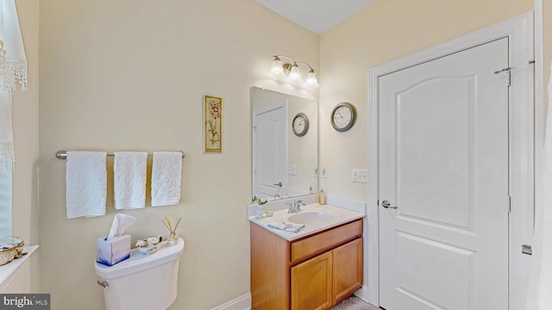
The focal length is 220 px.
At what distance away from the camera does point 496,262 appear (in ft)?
4.31

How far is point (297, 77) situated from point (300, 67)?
0.22 metres

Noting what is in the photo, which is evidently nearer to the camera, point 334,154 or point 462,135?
point 462,135

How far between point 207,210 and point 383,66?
6.17ft

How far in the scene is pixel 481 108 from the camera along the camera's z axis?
4.47 feet

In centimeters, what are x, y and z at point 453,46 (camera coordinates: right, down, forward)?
(120, -74, 147)

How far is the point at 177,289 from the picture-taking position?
4.95 feet

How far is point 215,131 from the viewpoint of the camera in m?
1.71

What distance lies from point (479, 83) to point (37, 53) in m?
2.56

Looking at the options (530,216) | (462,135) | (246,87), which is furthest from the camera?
(246,87)

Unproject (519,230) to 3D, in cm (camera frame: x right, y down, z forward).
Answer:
(137, 43, 122)

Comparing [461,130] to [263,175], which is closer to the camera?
[461,130]

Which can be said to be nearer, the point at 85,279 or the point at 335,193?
the point at 85,279

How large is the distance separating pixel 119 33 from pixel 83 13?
0.18 m

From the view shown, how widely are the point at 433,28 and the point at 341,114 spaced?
3.04ft

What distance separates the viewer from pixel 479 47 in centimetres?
137

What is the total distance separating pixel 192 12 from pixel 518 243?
2.57 m

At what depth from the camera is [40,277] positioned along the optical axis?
1.17 m

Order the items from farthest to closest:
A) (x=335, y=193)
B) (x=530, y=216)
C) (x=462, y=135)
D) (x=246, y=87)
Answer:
(x=335, y=193) > (x=246, y=87) > (x=462, y=135) > (x=530, y=216)

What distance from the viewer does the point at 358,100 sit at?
2.05 m

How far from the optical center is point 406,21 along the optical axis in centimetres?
172

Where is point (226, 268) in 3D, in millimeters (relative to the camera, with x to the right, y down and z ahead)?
(-404, 923, 1763)

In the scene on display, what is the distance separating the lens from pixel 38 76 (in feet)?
3.78
